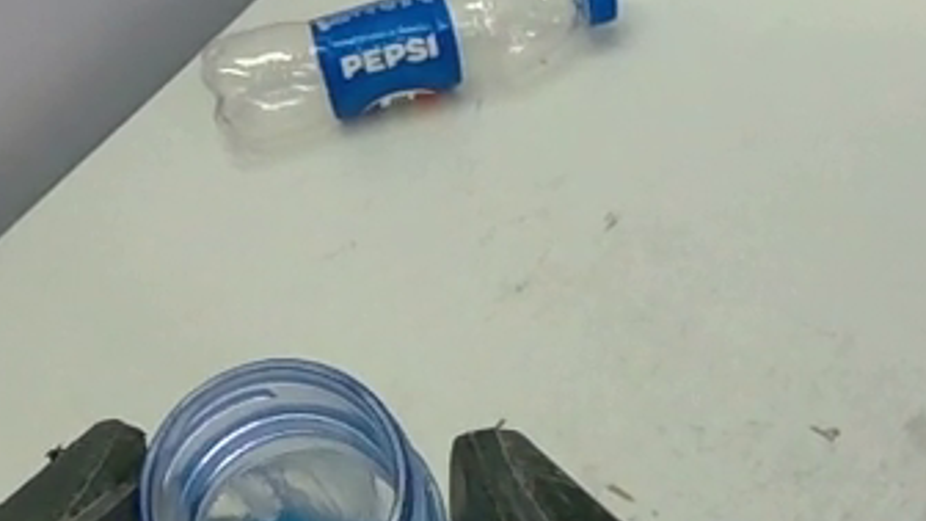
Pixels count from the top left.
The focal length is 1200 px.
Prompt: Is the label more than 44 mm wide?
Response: yes

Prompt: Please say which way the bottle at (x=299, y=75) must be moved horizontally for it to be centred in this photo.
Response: right

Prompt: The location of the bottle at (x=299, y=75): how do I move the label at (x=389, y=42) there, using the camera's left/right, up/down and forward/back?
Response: left by 50 mm, down by 13 mm, forward by 26 mm

